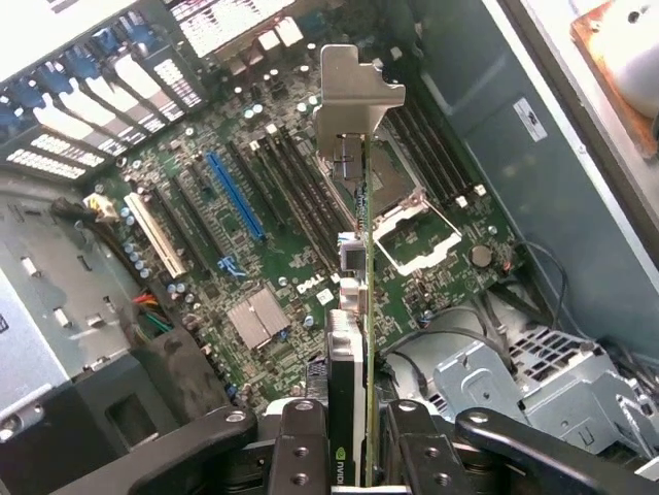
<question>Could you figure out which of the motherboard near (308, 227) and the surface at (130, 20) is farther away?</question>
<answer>motherboard near (308, 227)</answer>
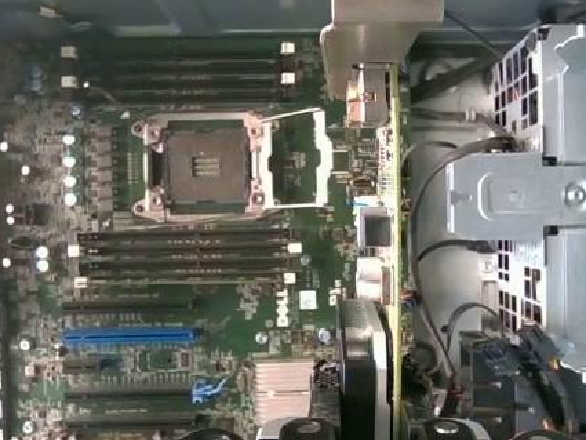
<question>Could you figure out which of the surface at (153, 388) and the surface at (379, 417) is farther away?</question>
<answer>surface at (153, 388)</answer>
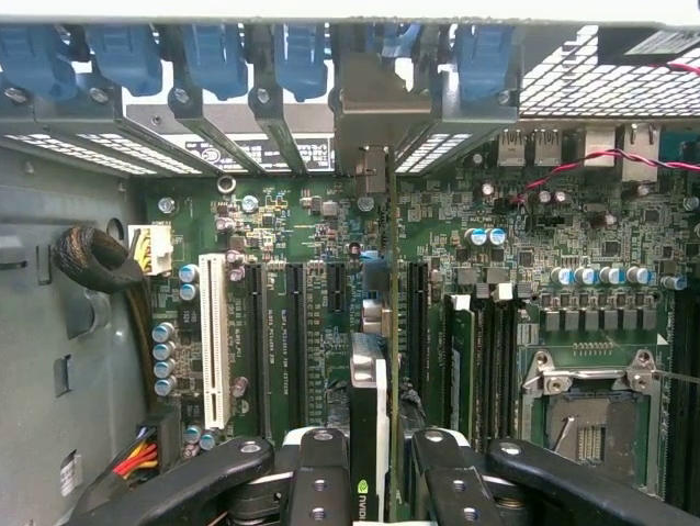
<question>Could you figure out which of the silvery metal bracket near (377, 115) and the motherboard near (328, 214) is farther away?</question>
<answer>motherboard</answer>
